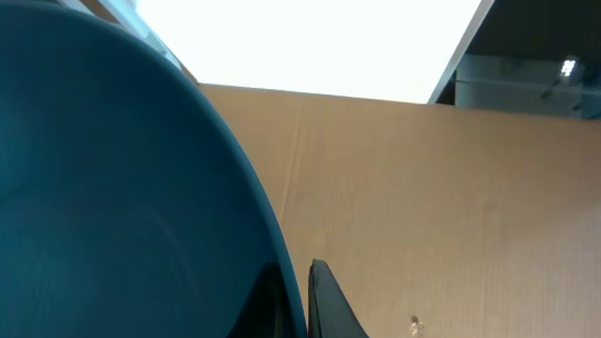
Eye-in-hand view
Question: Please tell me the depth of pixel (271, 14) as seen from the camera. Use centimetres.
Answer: The camera is 36 cm from pixel (271, 14).

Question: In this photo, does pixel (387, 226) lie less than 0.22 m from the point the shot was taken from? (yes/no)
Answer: no

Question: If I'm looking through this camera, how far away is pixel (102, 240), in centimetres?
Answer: I'd say 14 cm.

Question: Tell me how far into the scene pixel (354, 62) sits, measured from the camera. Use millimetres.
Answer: Around 426 mm.

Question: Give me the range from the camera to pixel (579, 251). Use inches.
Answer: I'd say 17 in.

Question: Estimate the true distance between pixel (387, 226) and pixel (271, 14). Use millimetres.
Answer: The distance is about 300 mm.

